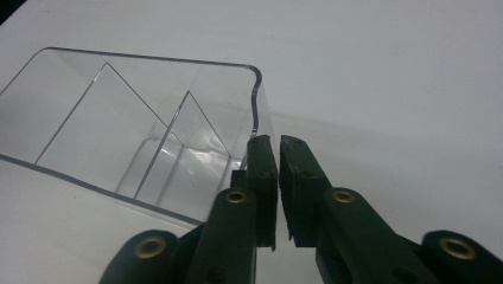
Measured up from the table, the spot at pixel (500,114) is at 0.0 cm.
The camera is 17.4 cm above the table.
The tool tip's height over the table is 7.2 cm.
